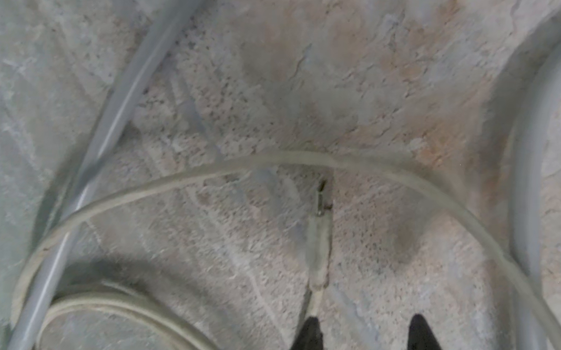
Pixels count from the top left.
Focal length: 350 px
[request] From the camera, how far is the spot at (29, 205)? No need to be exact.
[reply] 7 in
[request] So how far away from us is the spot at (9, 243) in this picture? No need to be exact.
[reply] 7 in
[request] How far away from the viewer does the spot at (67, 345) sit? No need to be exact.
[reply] 7 in
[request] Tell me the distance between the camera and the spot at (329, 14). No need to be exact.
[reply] 4 in
